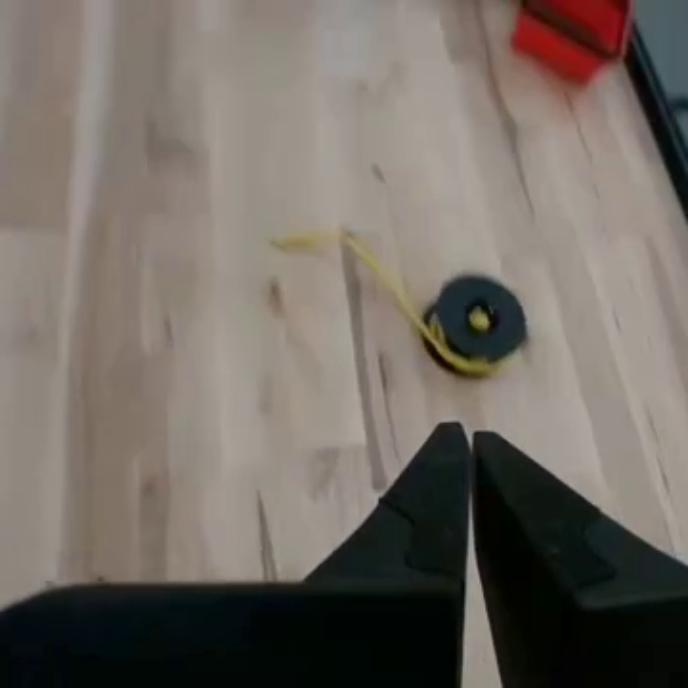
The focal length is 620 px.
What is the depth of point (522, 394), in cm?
45.7
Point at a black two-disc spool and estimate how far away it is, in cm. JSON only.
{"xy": [474, 314], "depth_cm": 42.3}
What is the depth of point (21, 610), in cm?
3.5
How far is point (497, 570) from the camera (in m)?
0.084
